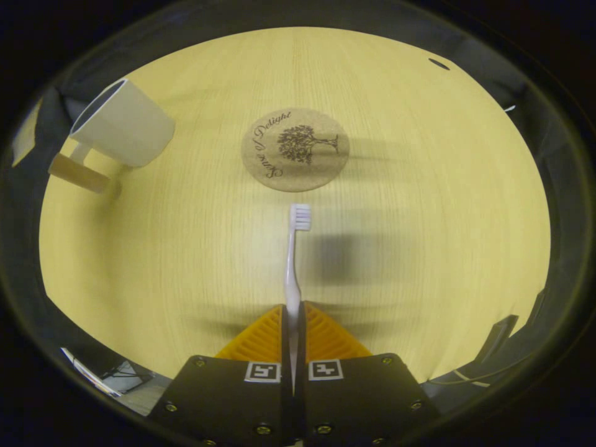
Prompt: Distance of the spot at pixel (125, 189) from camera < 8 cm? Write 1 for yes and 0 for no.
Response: 0

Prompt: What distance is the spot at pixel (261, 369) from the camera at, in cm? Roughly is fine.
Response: 6

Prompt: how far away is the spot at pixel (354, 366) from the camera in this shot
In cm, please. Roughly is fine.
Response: 6

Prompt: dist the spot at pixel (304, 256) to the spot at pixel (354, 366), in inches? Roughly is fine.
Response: 4

